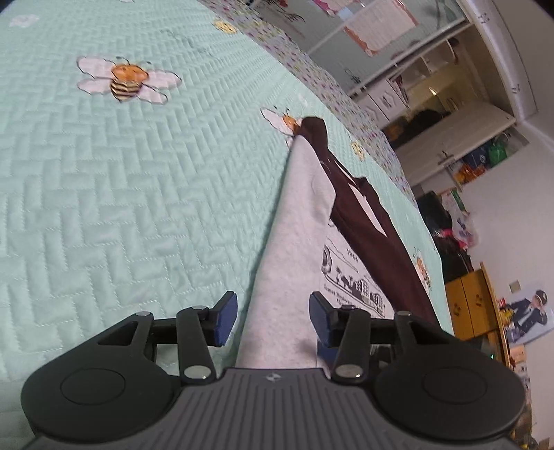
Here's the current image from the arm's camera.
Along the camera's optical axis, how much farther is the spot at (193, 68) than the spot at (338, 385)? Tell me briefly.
Just about 0.274 meters.
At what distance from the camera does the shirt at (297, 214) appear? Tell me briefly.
Somewhere near 0.297 meters.
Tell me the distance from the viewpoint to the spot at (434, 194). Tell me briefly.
Around 1.659 meters.
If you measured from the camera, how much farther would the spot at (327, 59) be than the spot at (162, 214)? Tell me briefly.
Roughly 1.654 meters farther from the camera.
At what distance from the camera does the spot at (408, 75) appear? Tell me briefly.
I'd estimate 2.090 meters.
